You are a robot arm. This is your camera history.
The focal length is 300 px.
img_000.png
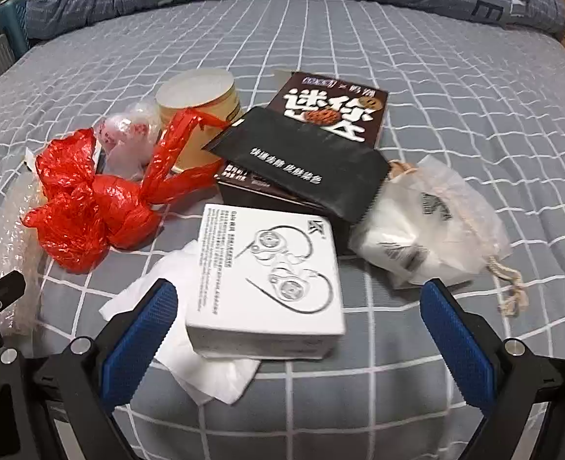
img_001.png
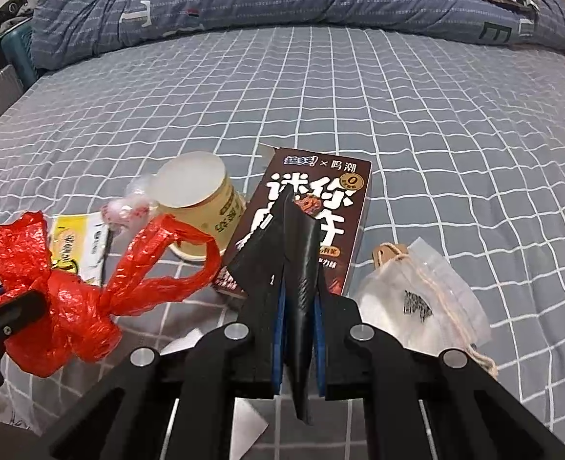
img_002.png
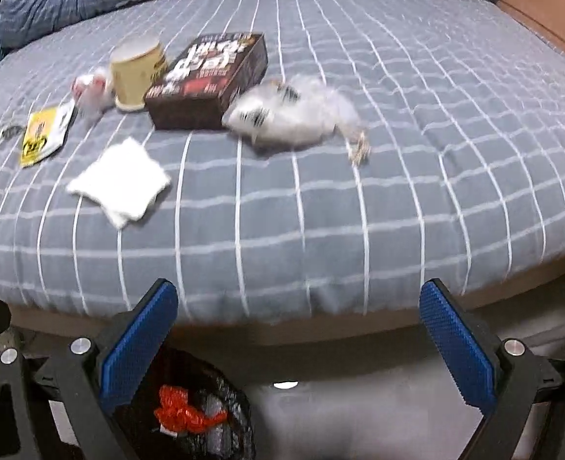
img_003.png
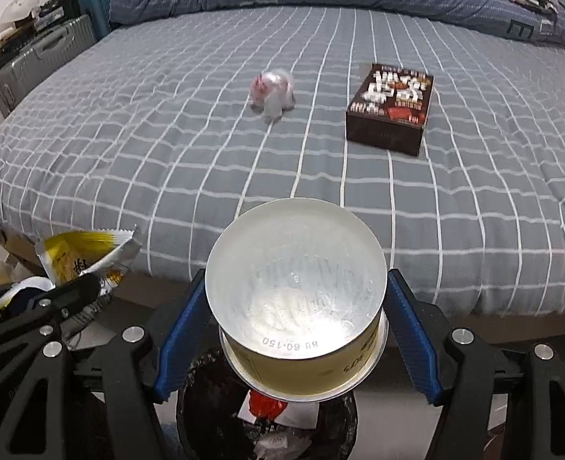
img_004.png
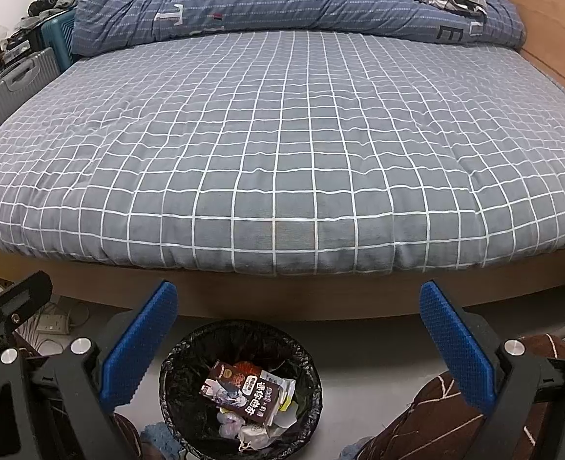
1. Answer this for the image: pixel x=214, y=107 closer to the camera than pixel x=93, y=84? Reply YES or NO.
YES
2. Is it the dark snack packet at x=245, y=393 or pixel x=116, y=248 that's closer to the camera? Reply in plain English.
That would be pixel x=116, y=248.
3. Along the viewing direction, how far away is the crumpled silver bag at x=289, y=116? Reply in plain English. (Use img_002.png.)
0.237 metres from the camera.
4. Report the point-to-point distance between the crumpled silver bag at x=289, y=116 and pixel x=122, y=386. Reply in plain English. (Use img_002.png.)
It comes to 0.224 metres.
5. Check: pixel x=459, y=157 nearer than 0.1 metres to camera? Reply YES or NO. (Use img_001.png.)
NO
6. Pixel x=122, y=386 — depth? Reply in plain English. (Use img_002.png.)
About 0.068 metres from the camera.
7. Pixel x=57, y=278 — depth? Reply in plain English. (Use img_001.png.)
Its depth is about 0.149 metres.
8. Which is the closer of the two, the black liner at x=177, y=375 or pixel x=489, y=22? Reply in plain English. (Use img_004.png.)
The black liner at x=177, y=375 is the nearer one.
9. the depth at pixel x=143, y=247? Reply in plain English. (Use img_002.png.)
Maybe 0.216 metres.
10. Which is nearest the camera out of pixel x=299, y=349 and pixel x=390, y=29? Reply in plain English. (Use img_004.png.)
The closer one is pixel x=299, y=349.
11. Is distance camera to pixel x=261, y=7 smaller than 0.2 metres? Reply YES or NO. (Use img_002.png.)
NO
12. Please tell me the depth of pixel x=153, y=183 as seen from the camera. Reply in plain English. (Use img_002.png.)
Close to 0.223 metres.
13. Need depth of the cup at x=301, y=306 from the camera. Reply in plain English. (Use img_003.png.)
It's 0.094 metres away.
